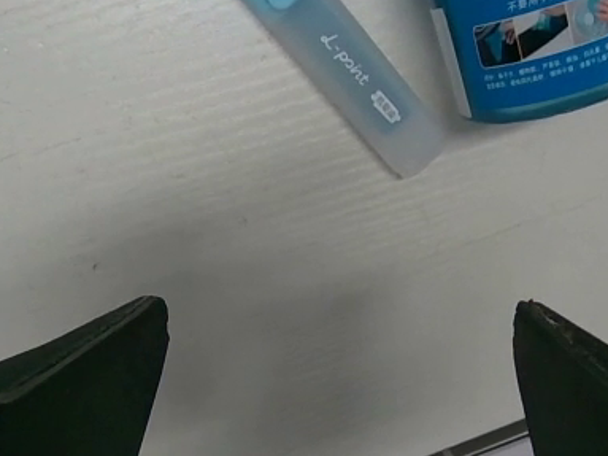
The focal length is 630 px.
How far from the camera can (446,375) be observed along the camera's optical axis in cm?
26.6

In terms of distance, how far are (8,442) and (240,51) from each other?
0.159m

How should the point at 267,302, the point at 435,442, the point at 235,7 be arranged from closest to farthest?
the point at 235,7, the point at 267,302, the point at 435,442

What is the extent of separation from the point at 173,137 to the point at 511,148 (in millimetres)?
128

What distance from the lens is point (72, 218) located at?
8.96 inches

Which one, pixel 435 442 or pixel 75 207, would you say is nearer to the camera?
pixel 75 207

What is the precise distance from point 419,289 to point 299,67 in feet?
0.329

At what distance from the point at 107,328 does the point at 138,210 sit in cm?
11.0

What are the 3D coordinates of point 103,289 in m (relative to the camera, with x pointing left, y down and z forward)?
(0.073, 0.023, 0.237)

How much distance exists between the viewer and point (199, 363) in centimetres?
25.0

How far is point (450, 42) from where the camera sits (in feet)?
0.621

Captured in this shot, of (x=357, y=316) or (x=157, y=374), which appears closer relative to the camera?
(x=157, y=374)

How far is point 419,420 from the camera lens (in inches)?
10.69

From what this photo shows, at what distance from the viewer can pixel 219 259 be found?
239mm

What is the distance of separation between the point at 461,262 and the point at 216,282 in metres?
0.098

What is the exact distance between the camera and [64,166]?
222mm

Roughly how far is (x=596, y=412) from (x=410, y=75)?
0.159 metres

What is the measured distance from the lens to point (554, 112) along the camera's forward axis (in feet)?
0.578

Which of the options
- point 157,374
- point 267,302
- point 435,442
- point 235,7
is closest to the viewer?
point 157,374

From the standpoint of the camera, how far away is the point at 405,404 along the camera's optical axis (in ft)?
0.879

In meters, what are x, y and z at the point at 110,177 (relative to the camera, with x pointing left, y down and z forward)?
(0.067, -0.018, 0.225)

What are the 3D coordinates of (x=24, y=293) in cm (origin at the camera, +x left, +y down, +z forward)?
(10.0, 2.4, 23.3)
